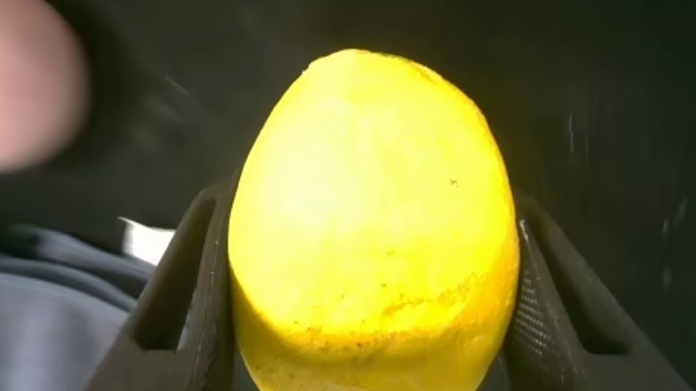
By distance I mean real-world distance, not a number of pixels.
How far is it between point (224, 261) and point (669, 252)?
17.1 centimetres

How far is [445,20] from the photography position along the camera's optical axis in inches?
6.56

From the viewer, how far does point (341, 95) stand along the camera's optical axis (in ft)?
0.274

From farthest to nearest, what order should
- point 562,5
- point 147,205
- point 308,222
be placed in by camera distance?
point 147,205 > point 562,5 > point 308,222

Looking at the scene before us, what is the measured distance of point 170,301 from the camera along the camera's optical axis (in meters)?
0.082

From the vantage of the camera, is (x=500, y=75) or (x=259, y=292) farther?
(x=500, y=75)

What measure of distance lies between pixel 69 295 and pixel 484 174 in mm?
168

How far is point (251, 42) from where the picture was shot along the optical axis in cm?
17.0

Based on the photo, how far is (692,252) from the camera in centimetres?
18.5

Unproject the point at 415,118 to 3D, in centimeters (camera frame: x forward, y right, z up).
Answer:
(8.3, 1.1, 1.3)

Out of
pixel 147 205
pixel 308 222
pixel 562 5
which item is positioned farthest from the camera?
pixel 147 205

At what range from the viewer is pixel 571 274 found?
86 millimetres

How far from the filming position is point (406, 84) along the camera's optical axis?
8.7 centimetres

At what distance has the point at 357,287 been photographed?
75 millimetres

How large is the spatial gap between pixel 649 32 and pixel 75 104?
0.627ft

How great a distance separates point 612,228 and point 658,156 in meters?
0.029

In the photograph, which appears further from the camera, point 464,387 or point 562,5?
point 562,5

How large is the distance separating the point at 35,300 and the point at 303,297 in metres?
0.158

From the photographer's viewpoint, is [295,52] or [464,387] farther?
[295,52]

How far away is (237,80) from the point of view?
17.3 centimetres

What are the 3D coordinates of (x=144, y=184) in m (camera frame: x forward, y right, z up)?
(0.185, -0.077, 0.004)

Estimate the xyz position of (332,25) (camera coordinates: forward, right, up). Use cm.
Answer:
(16.8, -0.5, 5.6)

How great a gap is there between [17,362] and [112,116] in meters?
0.111
